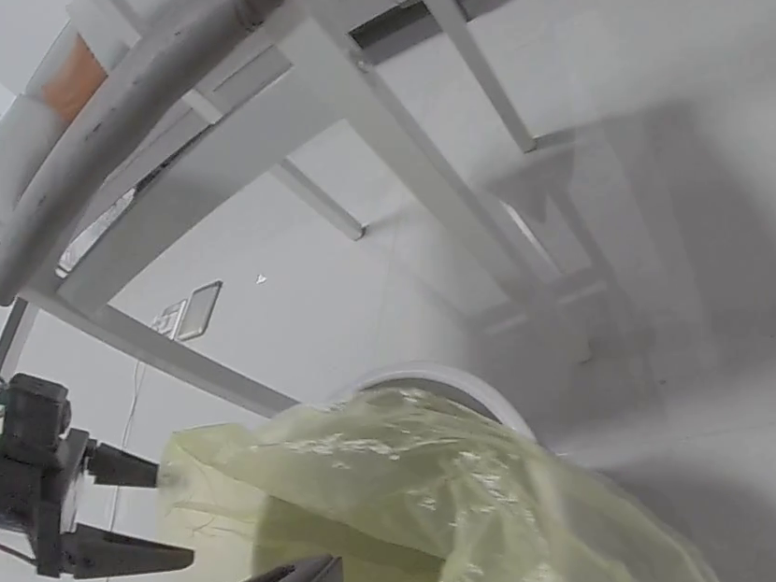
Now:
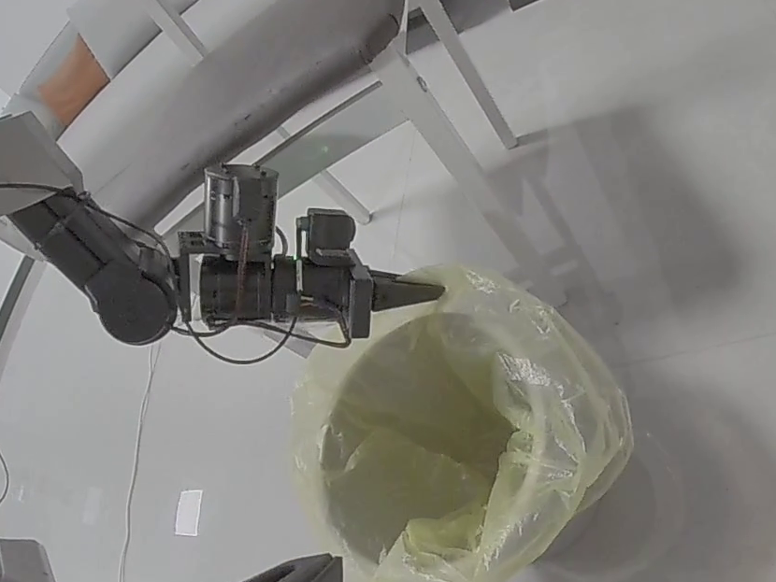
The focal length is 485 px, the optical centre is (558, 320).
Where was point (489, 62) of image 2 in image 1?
[503, 51]
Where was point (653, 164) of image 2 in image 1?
[705, 172]
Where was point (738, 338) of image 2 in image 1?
out of view
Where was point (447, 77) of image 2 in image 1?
[450, 69]
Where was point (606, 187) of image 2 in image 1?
[645, 200]
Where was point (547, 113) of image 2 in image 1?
[572, 109]
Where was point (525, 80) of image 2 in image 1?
[545, 71]
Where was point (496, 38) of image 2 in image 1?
[512, 24]
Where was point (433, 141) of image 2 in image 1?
[394, 142]
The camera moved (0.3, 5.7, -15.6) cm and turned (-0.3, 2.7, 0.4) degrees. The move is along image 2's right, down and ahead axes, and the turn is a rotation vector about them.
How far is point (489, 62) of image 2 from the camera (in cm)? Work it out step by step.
In image 1: (503, 51)
Lens distortion: too large to triangulate
Depth by eye ≈ 106.0 cm
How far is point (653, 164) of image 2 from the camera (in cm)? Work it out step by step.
In image 1: (705, 172)
Lens distortion: too large to triangulate
Depth by eye ≈ 73.7 cm
